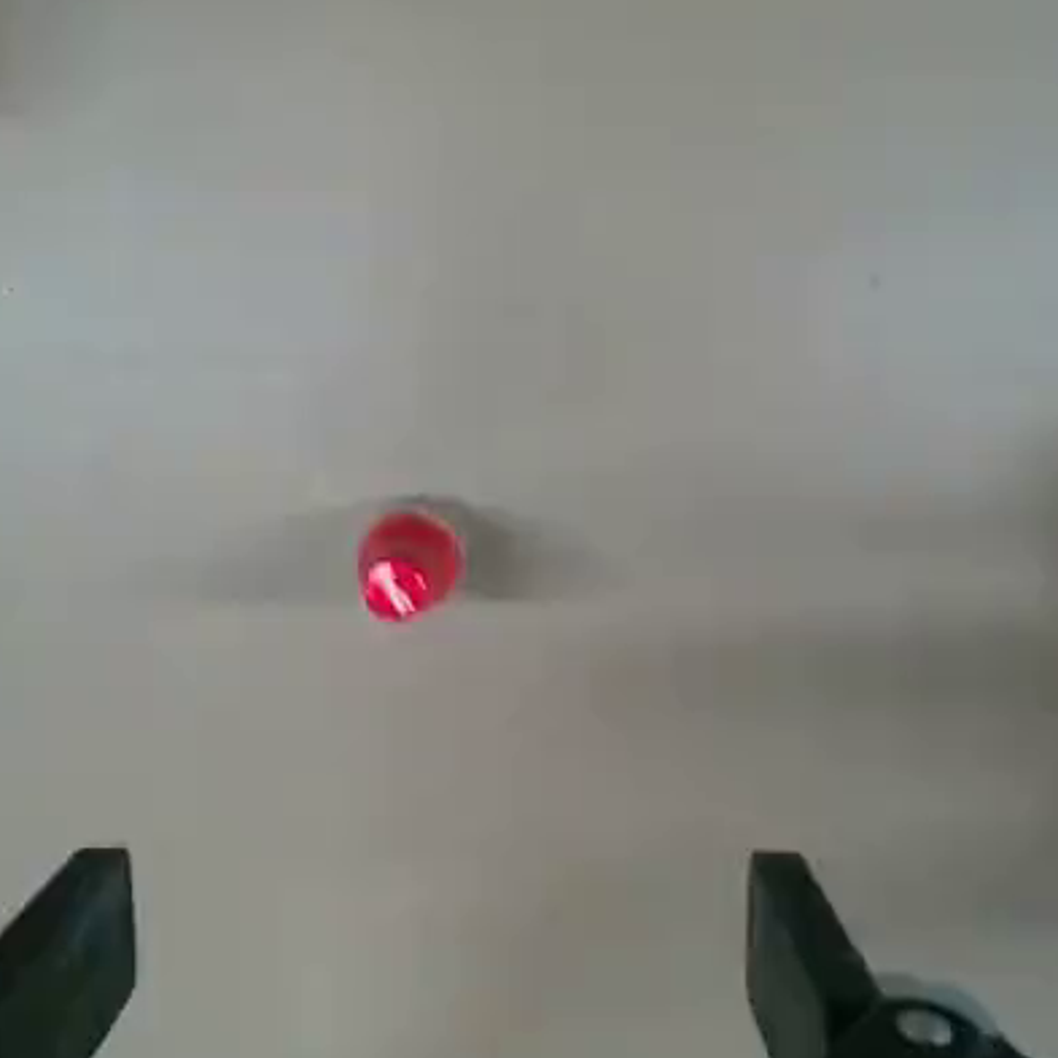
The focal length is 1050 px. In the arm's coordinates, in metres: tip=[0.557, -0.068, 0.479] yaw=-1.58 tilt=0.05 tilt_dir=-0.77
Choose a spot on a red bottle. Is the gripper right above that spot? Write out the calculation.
Red bottle: pixel (410, 553)
Spot straight below the gripper: (473, 543)
Offset right in the image: about -0.030 m
Offset up in the image: about 0.009 m
Image right, in the arm's axes = (cos(yaw), sin(yaw)) = (cos(-1.58), sin(-1.58)) = (-0.009, -1.000)
Image up, in the arm's axes = (-sin(yaw), cos(yaw)) = (1.000, -0.009)
Move = offset right * image right + offset up * image up = -0.030 * (-0.009, -1.000) + 0.009 * (1.000, -0.009) = (0.009, 0.030) m
New position = tip + move = (0.557, -0.068) + (0.009, 0.030) = (0.566, -0.038) m
Distance to move = sqrt(0.009^2 + 0.030^2) = 0.031 m
Lined up (within 0.02 m)? 0.031 >= 0.02, so no
